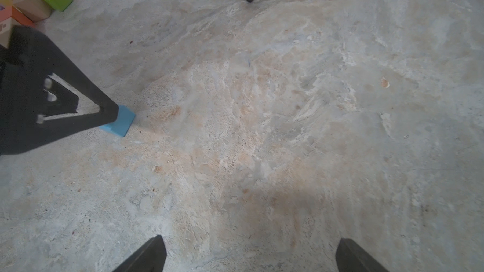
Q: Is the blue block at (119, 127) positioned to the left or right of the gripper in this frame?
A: Confirmed: left.
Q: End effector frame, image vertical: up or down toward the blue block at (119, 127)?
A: Direction: up.
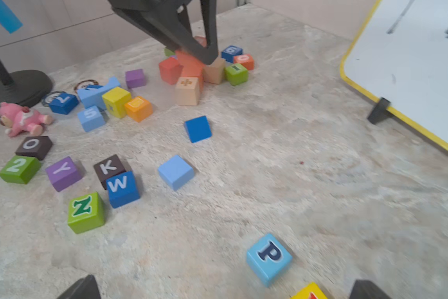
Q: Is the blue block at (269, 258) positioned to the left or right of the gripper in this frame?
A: Confirmed: right.
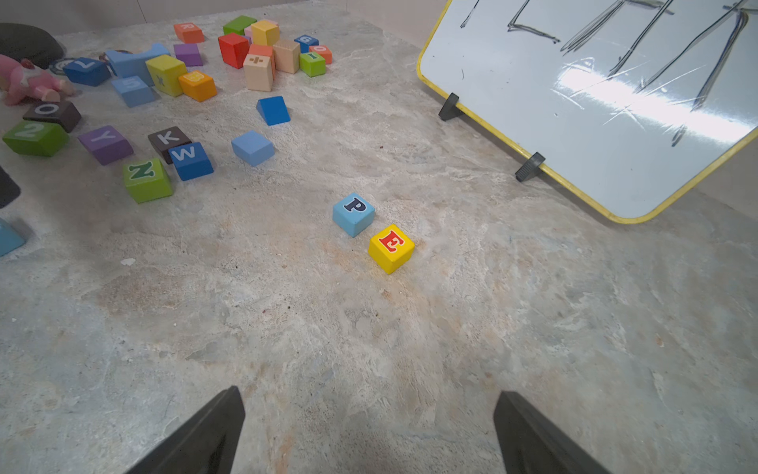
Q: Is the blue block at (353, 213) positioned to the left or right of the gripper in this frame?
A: Confirmed: left.
